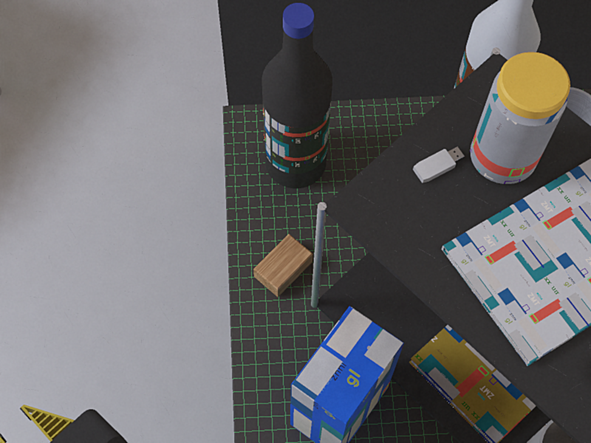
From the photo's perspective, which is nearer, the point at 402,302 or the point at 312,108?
the point at 312,108

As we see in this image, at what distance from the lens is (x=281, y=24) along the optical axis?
162.1 cm

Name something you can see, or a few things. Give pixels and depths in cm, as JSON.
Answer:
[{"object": "block", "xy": [283, 265], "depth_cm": 113.5}, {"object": "jar", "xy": [519, 117], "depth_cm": 80.7}]

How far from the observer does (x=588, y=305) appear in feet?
2.798

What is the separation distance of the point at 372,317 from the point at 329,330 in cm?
5.2

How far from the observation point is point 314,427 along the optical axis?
1.020m

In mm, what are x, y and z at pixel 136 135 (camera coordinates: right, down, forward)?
(-317, -171, 1953)

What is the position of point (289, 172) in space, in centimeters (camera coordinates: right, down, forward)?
(-0.7, -5.9, 116.9)

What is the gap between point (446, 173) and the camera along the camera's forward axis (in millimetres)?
916

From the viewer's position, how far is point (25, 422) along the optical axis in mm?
1715

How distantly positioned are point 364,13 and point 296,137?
0.583 metres

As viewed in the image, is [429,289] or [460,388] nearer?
[429,289]

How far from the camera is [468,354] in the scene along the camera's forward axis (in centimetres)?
109.9

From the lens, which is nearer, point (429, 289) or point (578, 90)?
point (429, 289)

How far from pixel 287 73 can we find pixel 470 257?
11.12 inches

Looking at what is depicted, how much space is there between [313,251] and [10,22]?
1177 millimetres

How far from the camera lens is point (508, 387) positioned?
3.555 ft

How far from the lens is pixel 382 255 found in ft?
2.890
